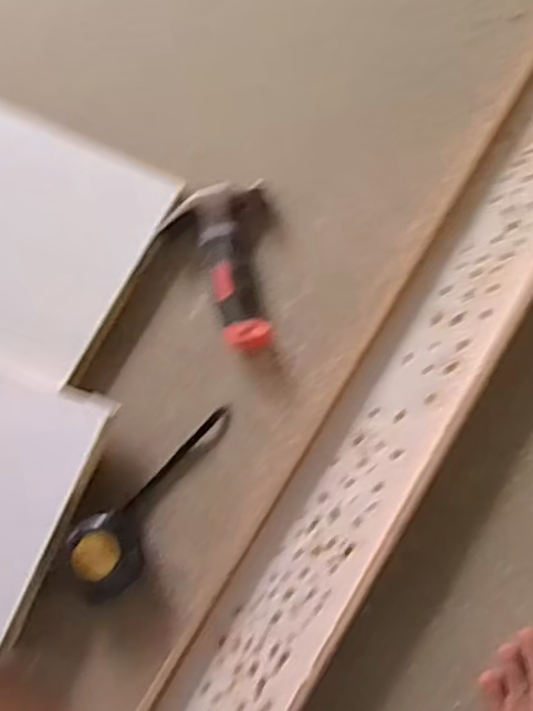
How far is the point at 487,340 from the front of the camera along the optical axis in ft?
1.88

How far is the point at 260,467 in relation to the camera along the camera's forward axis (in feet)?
1.96

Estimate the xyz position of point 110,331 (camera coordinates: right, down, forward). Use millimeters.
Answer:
(-133, -19, 668)

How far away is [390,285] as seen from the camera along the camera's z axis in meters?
0.62

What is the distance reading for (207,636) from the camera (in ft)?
1.85

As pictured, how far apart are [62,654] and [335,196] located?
0.47 m

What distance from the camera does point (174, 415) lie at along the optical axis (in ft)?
2.11

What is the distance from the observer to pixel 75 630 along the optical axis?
601mm

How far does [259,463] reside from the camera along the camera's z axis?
0.60 m

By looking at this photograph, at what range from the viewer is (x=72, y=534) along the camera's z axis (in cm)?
59.6

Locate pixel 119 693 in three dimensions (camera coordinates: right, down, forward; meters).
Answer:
(-0.116, 0.283, 0.593)

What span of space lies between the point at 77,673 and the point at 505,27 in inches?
28.43

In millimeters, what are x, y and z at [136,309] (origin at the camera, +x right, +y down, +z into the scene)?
(-111, -40, 673)

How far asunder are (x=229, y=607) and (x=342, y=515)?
117mm

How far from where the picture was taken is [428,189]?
2.070ft

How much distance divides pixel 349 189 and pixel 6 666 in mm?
502
